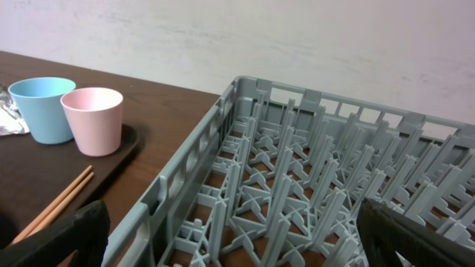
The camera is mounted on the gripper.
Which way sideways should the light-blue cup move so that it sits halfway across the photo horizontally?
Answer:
Right.
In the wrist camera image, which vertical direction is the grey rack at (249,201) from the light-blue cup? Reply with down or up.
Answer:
Down.
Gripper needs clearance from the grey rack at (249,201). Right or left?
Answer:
Left.
